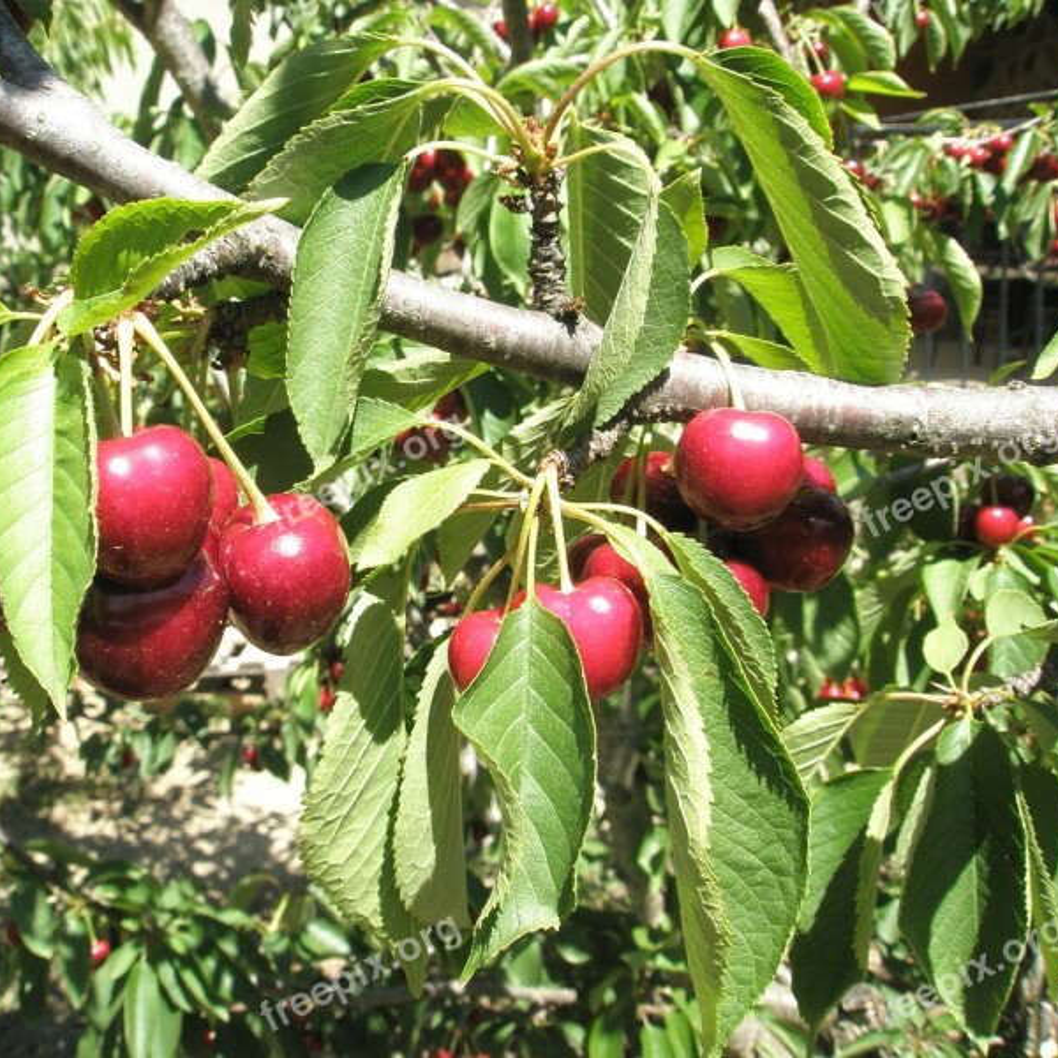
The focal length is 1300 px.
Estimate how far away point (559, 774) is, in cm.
19.7
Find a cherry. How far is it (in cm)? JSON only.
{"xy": [152, 505], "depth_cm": 18.7}
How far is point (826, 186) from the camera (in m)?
0.220
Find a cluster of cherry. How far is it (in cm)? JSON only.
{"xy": [156, 565], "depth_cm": 19.4}
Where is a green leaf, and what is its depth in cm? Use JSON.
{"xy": [533, 774], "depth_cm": 19.8}
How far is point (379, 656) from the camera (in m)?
0.230
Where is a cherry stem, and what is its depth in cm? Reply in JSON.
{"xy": [207, 420], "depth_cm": 20.3}
